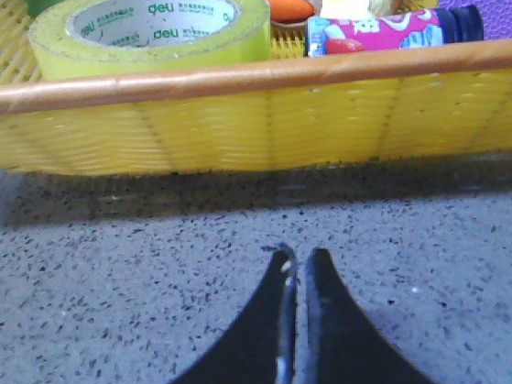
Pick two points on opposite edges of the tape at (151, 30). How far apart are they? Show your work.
Physical size ≈ 10.8 cm
Edge pixels: (29, 37), (270, 16)
Size in pixels = √((270 - 29)² + (37 - 16)²) = 242 px
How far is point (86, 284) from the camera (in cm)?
16.5
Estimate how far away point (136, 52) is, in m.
0.185
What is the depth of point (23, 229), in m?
0.187
